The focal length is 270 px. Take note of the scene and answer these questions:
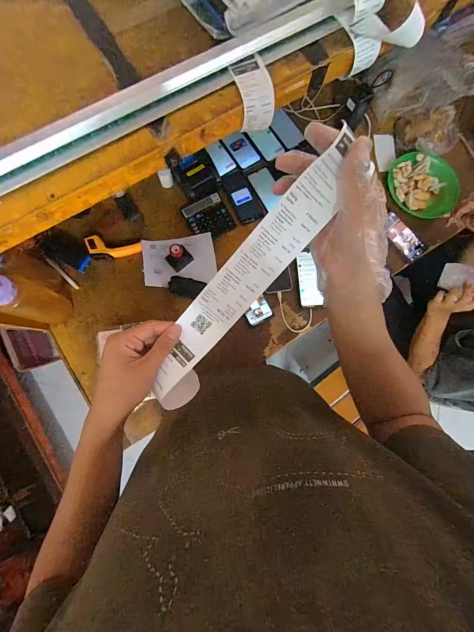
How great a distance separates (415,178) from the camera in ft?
2.753

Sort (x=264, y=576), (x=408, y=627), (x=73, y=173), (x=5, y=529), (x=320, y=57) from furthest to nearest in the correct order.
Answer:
(x=5, y=529)
(x=320, y=57)
(x=73, y=173)
(x=264, y=576)
(x=408, y=627)

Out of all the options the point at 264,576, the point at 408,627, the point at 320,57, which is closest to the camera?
the point at 408,627

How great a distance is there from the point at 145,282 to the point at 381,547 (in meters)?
0.717

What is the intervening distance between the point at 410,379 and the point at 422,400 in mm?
34

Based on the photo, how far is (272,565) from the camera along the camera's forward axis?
0.356 metres

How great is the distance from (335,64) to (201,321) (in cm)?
51.0

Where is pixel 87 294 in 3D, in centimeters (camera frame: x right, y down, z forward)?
(-42.3, -6.1, 77.5)

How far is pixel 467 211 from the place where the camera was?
2.391 feet

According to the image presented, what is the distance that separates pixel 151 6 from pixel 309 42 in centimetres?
27.4

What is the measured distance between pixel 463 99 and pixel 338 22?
2.399 feet

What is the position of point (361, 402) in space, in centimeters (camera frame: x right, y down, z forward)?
(18.3, 12.8, 40.3)

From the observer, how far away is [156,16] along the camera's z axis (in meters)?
0.456

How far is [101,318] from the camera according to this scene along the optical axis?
2.525 ft

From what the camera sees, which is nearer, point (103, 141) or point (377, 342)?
point (377, 342)

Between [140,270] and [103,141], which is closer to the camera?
[103,141]

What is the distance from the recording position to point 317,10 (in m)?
0.457

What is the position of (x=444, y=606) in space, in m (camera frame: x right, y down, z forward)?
(0.206, 0.289, 0.272)

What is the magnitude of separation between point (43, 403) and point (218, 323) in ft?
5.121

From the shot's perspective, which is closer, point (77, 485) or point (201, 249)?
point (77, 485)

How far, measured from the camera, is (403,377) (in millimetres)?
361

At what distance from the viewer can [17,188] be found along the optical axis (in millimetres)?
397

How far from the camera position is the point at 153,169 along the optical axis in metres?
0.446
